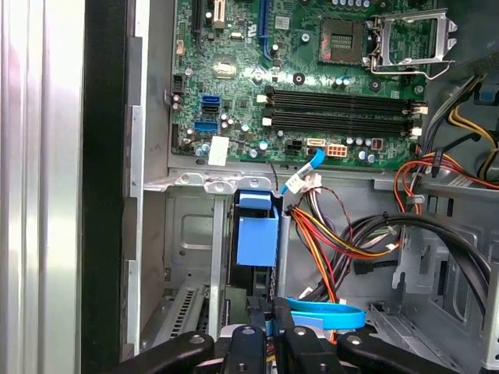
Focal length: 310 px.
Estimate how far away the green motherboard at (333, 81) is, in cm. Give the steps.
True span ≈ 24.4 cm
Edge pixels: (173, 74), (424, 85)
Apparent span = √((424 − 173)² + (85 − 74)²) = 251 px
Distance from the camera = focal length × true span / apparent span = 310 × 24.4 / 251 = 30.1 cm
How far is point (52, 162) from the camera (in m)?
0.319
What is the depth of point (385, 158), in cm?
30.8
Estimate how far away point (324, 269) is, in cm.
25.7
